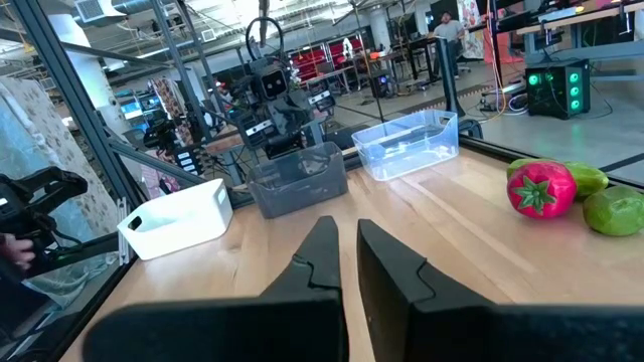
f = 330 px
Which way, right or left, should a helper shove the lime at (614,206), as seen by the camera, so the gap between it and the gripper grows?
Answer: right
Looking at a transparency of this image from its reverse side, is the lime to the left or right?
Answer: left
